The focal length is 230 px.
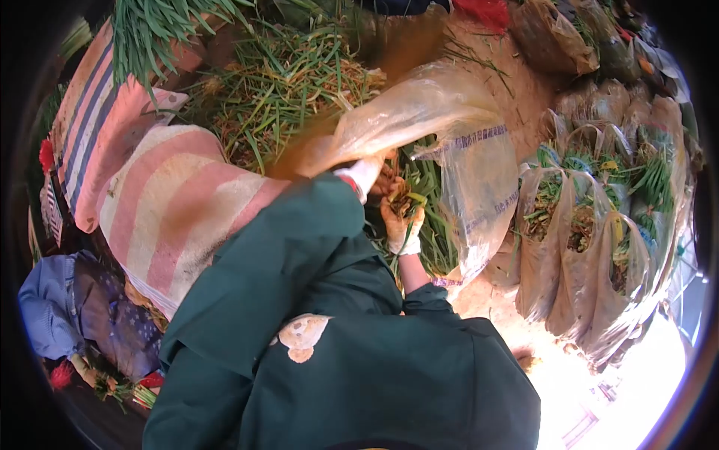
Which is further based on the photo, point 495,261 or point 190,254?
point 495,261

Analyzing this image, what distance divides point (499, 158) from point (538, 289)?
46.0 centimetres

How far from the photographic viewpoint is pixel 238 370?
0.137 meters

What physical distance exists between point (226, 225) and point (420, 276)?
13.63 inches

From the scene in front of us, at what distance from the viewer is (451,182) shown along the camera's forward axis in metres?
0.365

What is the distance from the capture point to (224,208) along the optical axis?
0.242 m

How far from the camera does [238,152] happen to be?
388 mm

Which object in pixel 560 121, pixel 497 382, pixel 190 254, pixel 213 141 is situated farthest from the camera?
pixel 560 121

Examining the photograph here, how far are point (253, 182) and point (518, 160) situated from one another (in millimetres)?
953

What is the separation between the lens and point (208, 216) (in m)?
0.229

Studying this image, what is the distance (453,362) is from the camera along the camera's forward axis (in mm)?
169

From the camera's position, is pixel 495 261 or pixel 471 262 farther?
pixel 495 261

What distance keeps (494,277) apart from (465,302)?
0.245 meters

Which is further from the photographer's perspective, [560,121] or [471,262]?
[560,121]

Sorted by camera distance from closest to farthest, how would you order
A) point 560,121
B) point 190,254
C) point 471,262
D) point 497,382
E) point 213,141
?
point 497,382 → point 190,254 → point 213,141 → point 471,262 → point 560,121

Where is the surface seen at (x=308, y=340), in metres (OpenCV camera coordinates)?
(-0.050, 0.108, 0.190)

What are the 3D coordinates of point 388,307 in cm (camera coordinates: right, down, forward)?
(4.4, 13.8, 36.1)

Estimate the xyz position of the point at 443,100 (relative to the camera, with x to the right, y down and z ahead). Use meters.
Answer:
(0.112, -0.169, 0.269)

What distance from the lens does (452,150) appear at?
35.9cm

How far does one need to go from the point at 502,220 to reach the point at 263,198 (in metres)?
0.470

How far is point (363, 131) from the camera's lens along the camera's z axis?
0.194m

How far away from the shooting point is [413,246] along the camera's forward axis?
42.8 cm

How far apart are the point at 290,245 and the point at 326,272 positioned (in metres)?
0.097
